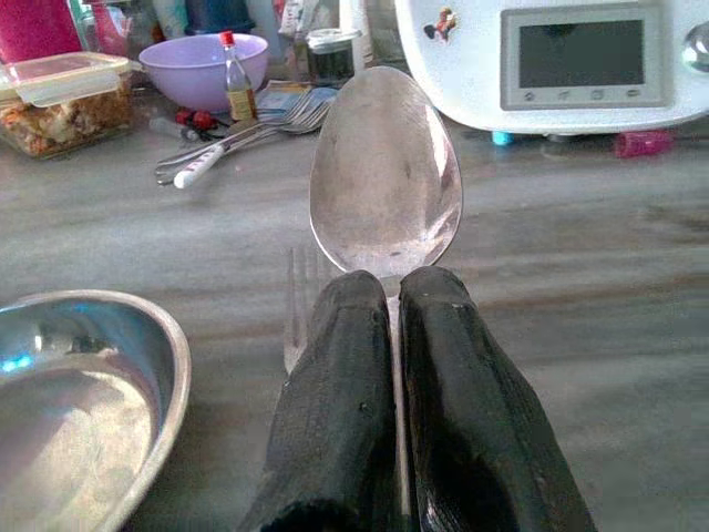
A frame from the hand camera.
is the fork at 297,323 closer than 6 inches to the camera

Nope

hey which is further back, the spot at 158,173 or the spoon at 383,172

The spot at 158,173

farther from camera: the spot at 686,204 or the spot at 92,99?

The spot at 92,99

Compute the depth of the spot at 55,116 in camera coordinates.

16.0 inches

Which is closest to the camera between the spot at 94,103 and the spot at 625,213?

The spot at 625,213

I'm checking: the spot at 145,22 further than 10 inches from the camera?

Yep

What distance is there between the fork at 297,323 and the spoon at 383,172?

4.0 inches

